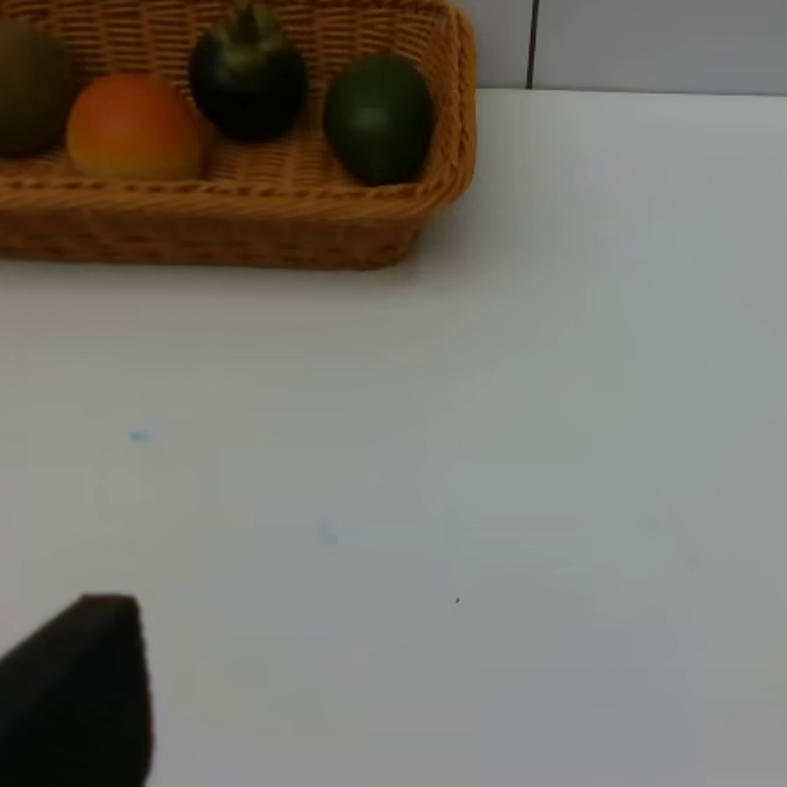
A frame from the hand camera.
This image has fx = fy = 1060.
The distance separating the light basket at (x=195, y=230) from the fingertips is 0.433 metres.
